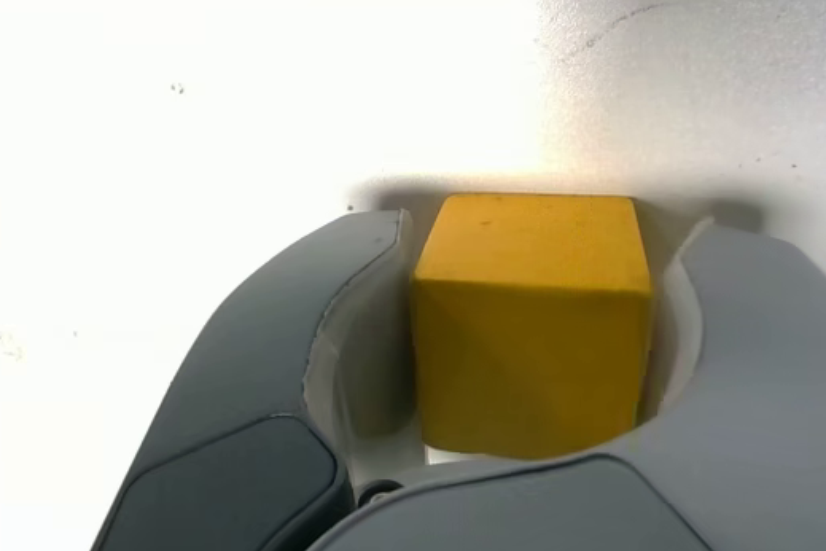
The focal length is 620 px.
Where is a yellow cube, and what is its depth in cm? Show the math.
Position in the image: (530, 282)
Endpoints: (414, 326), (650, 326)
Size in the image = 650 - 414 = 236 px
Physical size: about 4.0 cm
Distance = focal length * physical size / size in the image = 620 * 4.0 / 236 = 10.5 cm
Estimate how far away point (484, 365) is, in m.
0.11
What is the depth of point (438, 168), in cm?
13.9
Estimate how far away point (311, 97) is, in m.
0.14
